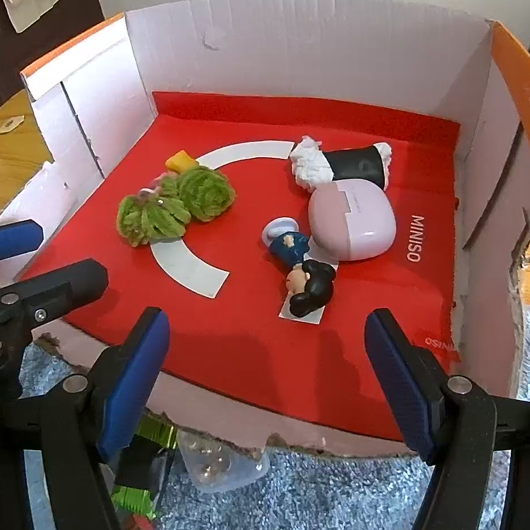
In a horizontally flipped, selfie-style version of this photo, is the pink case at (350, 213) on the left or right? left
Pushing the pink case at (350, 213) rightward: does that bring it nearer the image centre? no
